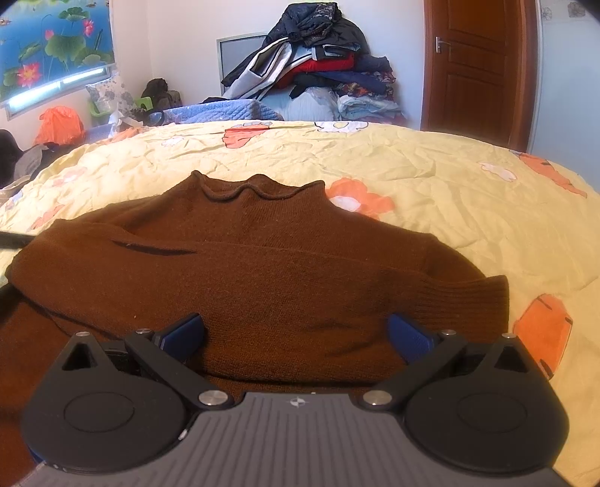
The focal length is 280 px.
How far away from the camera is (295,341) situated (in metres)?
0.132

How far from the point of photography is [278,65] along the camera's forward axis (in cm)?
149.4

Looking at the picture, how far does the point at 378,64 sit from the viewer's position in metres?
1.612

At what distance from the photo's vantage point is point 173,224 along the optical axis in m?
0.242

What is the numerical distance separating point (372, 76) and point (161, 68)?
7.045 feet

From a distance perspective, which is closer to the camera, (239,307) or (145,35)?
(239,307)

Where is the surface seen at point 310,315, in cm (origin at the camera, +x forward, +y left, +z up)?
(14.3, -0.7, -3.4)

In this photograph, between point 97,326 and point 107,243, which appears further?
point 107,243

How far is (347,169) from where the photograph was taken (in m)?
0.324

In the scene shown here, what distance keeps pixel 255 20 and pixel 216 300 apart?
2594 millimetres

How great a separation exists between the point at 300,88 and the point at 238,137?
4.870 feet

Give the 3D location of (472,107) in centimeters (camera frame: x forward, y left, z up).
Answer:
(173.7, -144.2, 117.9)

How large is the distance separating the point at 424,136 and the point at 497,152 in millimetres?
152

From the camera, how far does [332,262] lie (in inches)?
6.85

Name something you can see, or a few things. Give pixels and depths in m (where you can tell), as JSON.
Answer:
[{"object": "yellow bedspread", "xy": [431, 180], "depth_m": 0.294}, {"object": "brown door", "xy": [476, 67], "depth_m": 1.520}, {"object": "small brown knit sweater", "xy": [269, 269], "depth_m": 0.173}, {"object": "orange bag", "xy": [59, 123]}]

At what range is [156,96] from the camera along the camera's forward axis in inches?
87.45

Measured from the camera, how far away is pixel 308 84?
1646mm

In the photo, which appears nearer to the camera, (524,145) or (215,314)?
(215,314)
